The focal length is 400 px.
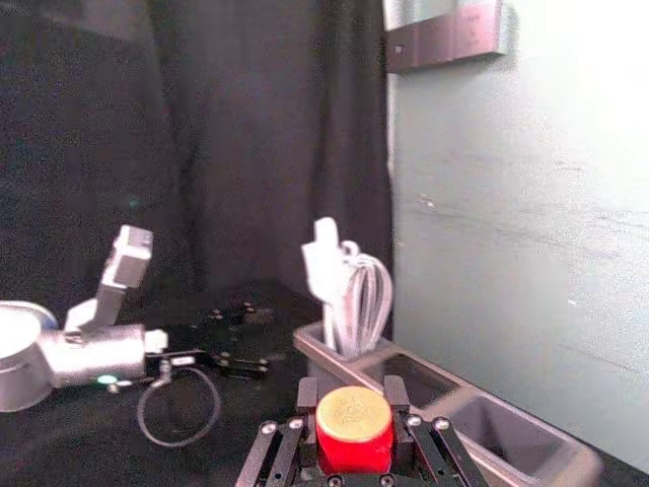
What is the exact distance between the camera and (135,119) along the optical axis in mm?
691

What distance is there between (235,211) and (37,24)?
0.43 m

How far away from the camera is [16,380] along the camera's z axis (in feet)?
1.17

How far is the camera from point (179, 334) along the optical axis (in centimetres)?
44.4

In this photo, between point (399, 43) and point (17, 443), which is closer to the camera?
point (17, 443)

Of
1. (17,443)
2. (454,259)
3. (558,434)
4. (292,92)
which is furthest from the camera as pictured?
(454,259)

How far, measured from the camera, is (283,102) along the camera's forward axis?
81.0 cm

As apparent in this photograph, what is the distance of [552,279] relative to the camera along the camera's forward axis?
2.376ft

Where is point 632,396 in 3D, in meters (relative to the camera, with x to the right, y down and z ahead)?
(0.515, 0.253, 0.661)

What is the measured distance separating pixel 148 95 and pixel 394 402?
0.72 metres

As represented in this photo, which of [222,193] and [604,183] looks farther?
[222,193]

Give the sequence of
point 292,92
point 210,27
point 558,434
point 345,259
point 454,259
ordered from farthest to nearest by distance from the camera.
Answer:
point 454,259
point 292,92
point 210,27
point 345,259
point 558,434

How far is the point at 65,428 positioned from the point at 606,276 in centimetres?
81.3

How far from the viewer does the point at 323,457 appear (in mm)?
124

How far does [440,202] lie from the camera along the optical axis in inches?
34.68

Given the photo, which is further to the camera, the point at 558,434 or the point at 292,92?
the point at 292,92

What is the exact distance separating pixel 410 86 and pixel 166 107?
51.0 centimetres

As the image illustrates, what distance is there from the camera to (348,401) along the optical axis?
13.4 centimetres

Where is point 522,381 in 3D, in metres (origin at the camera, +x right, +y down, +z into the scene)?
(0.408, 0.282, 0.814)

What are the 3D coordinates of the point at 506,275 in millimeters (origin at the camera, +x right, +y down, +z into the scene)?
(365, 62, 795)

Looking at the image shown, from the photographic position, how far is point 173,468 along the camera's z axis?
16.17 inches

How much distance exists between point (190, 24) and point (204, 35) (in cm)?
2.8

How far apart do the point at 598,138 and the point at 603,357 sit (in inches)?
14.59
